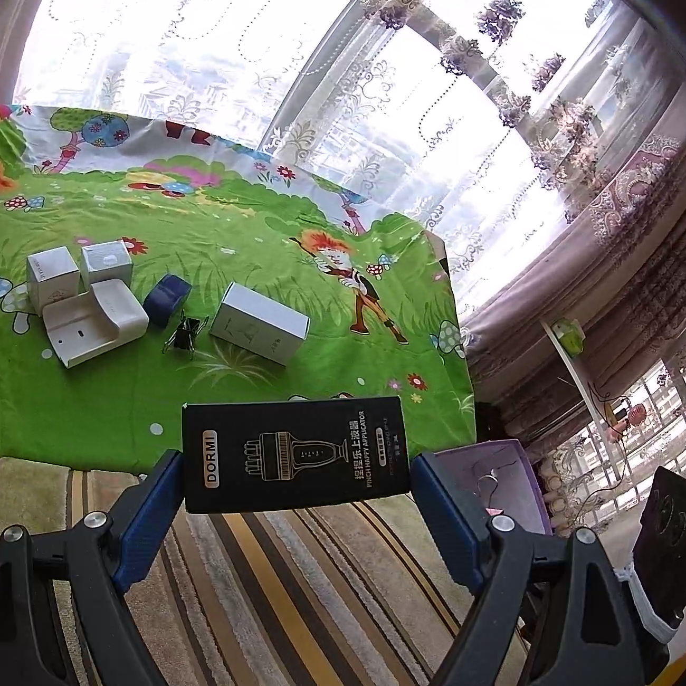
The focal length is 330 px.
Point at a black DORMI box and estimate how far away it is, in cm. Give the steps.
Position in the image: (296, 453)
Edges: (293, 401), (298, 507)
Apparent size = sqrt((298 - 293)**2 + (507 - 401)**2) = 106 px
Actual size ~ 3.7 cm
Distance from the camera = focal length * actual size / apparent size = 330 * 3.7 / 106 = 11.5 cm
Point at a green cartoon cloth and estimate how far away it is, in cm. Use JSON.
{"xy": [202, 208], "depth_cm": 44.3}
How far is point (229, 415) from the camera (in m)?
0.109
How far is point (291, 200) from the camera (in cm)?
58.8
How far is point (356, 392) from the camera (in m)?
0.352
